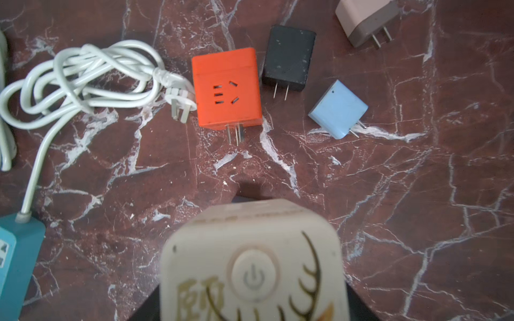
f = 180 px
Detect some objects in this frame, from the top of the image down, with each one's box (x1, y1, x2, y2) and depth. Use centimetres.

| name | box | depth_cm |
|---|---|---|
| pink charger | [335, 0, 399, 48] | 18.0 |
| black charger | [262, 25, 316, 100] | 18.7 |
| white power cable | [0, 40, 196, 223] | 24.1 |
| orange plug adapter | [192, 48, 263, 145] | 16.2 |
| blue charger | [308, 80, 368, 139] | 18.7 |

